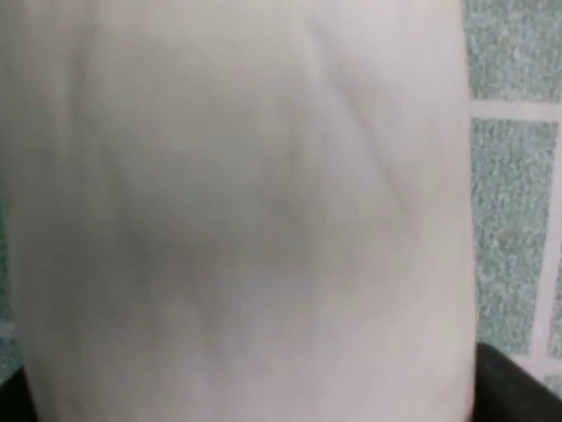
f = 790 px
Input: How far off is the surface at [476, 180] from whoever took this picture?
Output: 127 millimetres
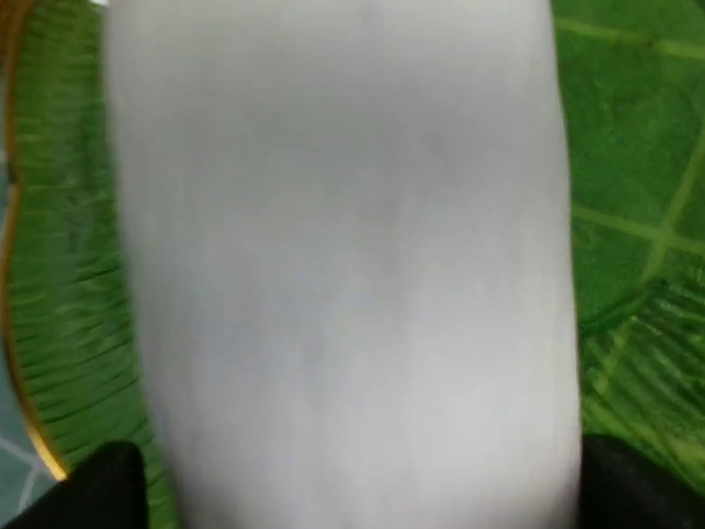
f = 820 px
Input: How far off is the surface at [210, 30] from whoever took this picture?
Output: 93 millimetres
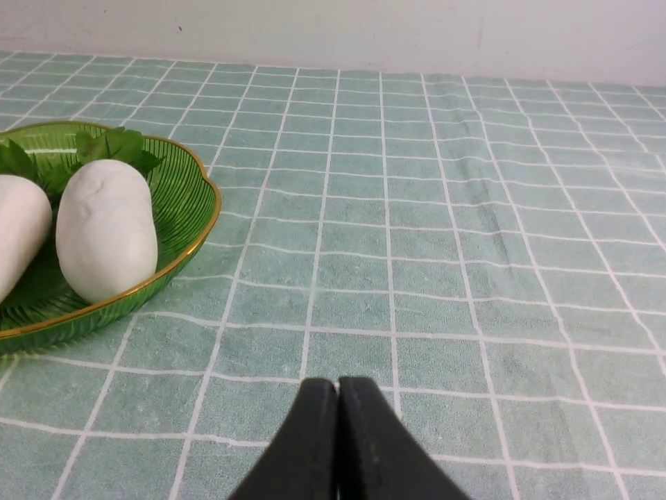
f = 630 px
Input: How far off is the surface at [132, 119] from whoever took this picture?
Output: 615 millimetres
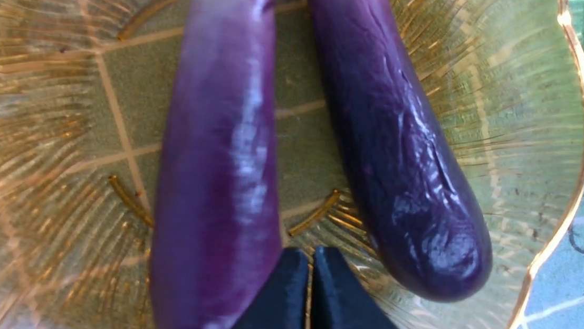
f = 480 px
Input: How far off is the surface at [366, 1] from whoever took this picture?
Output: 160 millimetres
